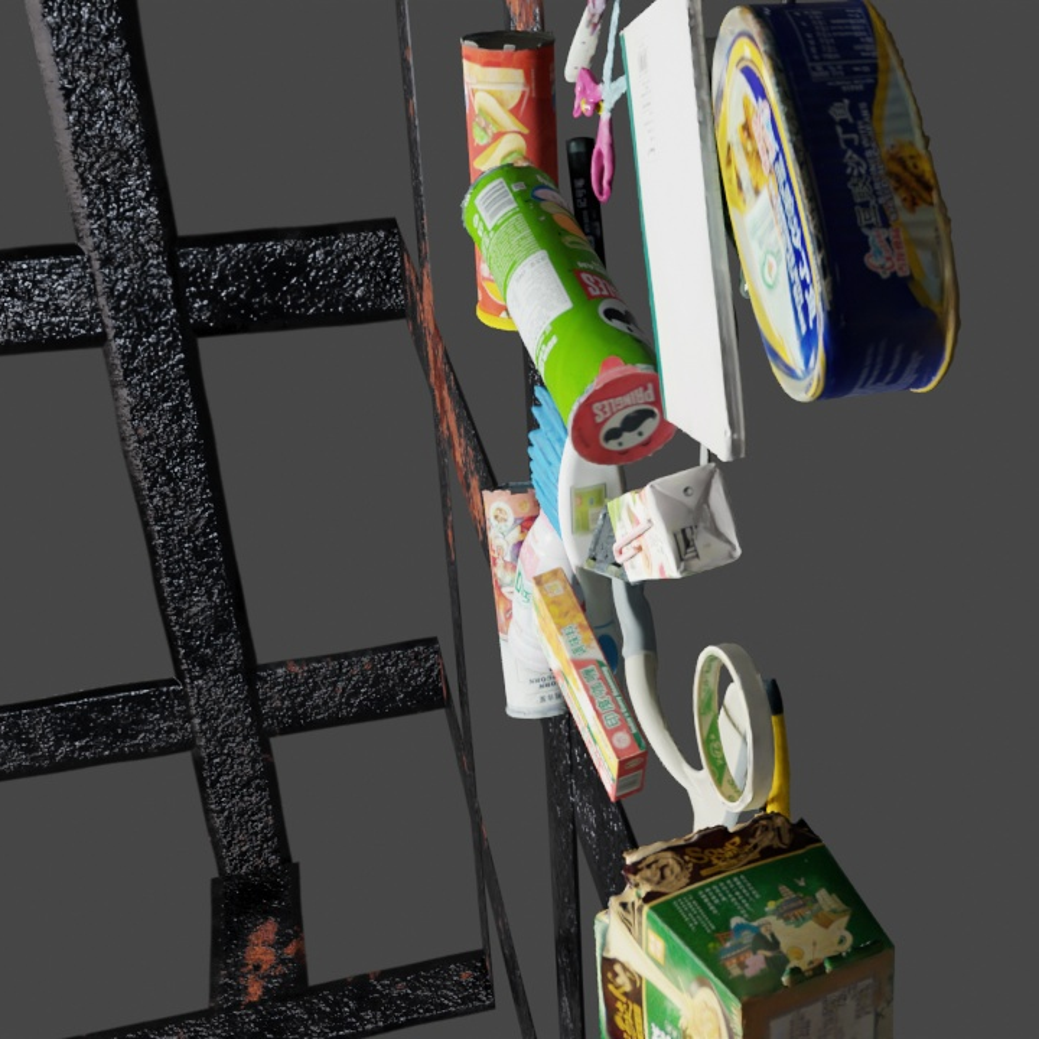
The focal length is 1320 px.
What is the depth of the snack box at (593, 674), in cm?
95.1
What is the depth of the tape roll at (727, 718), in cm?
68.2
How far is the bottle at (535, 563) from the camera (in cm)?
111.3
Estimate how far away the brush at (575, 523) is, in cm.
99.9
